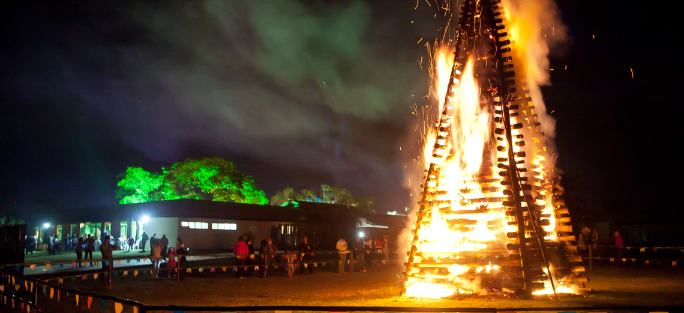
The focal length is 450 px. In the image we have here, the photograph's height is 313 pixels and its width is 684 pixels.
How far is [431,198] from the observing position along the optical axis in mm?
11211

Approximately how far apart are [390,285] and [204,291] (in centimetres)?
546

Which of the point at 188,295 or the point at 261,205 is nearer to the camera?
the point at 188,295

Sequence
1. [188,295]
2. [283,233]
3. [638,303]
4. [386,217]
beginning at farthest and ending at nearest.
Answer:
[386,217], [283,233], [188,295], [638,303]

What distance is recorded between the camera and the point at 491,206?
1090 centimetres

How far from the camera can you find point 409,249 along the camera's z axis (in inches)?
465

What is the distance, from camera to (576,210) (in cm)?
2747

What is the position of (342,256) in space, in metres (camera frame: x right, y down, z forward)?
(0.04, 4.36, 19.36)

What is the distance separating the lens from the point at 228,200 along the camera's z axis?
151 ft

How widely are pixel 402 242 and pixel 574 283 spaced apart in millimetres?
31389

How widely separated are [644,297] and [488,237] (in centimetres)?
362

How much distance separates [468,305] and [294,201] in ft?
102

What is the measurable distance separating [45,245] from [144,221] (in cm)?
1287

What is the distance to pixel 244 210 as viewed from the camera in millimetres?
39156

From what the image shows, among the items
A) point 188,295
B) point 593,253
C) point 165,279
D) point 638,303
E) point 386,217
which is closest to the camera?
point 638,303

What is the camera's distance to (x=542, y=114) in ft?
40.8

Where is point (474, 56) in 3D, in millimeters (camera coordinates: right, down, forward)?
(3461, -2621, 11648)

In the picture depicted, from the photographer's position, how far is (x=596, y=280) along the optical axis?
46.4ft

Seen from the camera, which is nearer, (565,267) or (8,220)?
(565,267)

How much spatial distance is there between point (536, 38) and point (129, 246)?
105 ft

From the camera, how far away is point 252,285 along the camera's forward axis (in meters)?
14.1

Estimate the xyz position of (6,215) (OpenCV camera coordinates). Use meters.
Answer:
(-36.89, 6.53, 48.94)

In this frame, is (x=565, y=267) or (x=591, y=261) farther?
(x=591, y=261)
